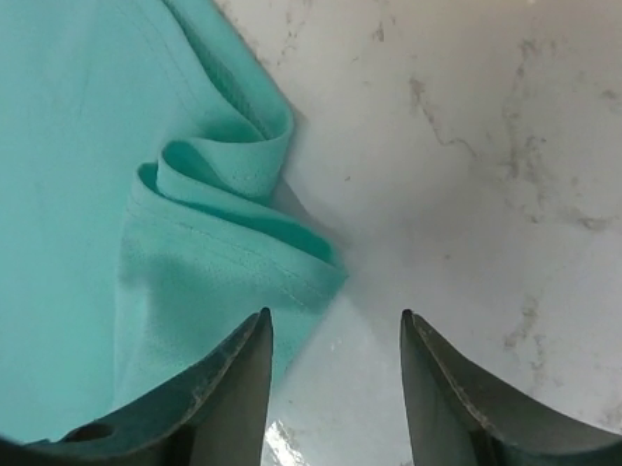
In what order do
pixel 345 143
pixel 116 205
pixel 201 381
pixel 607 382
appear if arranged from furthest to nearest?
1. pixel 116 205
2. pixel 345 143
3. pixel 607 382
4. pixel 201 381

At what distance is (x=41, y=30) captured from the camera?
21.9 cm

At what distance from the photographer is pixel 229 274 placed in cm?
17.9

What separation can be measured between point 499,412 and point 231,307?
11.4 centimetres

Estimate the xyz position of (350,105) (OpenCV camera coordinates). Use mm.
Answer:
(12, -38, 166)

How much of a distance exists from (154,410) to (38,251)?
17.8 centimetres

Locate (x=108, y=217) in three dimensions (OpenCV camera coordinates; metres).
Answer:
(-0.078, -0.006, 0.215)

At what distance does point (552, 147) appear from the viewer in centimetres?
14.2

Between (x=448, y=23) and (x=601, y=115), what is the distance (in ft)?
0.157

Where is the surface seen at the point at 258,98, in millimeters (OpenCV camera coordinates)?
(-17, -43, 179)

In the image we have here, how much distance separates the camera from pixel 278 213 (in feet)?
0.573

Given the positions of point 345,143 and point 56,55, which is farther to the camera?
point 56,55

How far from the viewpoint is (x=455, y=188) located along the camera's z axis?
15.5cm

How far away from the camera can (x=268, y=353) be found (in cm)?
13.8

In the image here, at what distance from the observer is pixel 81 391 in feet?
0.771

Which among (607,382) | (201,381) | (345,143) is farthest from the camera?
(345,143)

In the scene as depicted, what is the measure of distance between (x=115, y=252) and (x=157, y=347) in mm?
51

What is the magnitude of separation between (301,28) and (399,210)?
0.064 m

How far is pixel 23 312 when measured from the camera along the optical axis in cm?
24.5

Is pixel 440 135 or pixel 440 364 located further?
pixel 440 135

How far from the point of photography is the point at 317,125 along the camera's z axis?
172 mm

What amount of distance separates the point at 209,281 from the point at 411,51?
9.5 centimetres

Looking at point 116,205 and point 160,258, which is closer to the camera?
point 160,258
